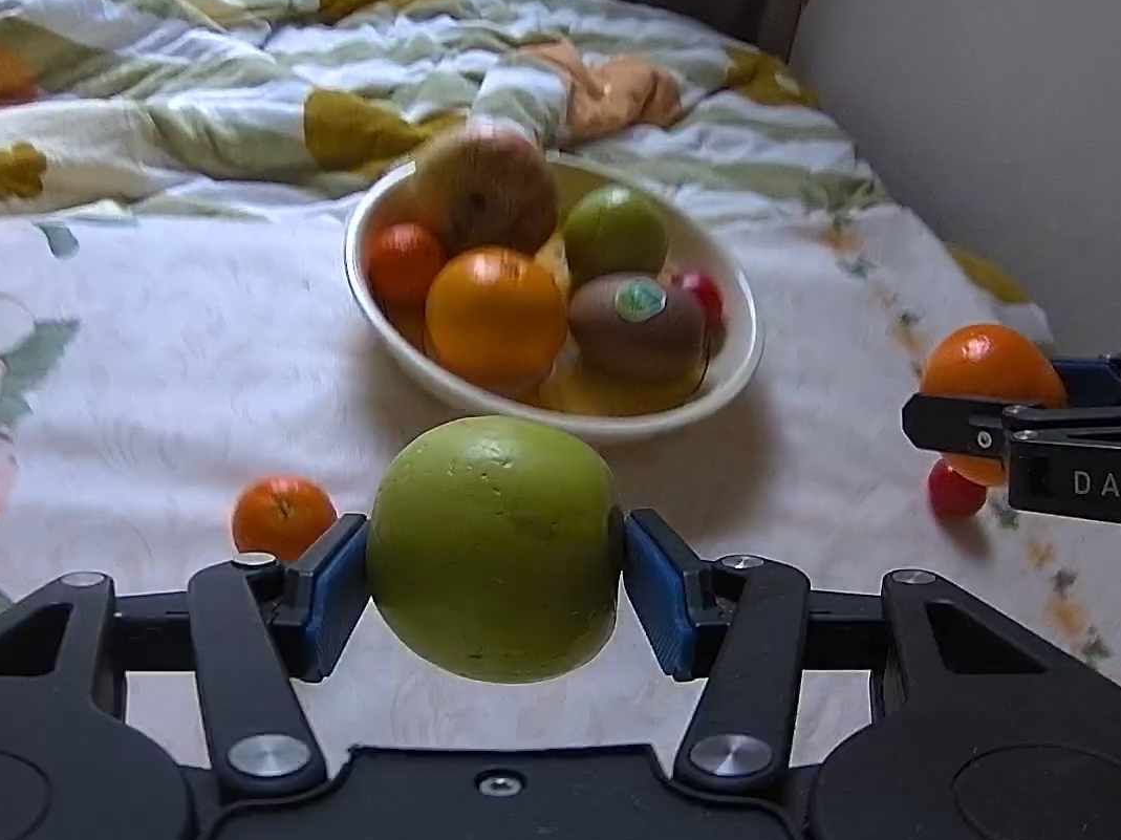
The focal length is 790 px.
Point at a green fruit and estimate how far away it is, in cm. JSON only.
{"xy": [496, 536], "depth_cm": 12.0}
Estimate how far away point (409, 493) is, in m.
0.126
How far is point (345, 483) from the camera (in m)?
0.288
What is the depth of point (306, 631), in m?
0.099
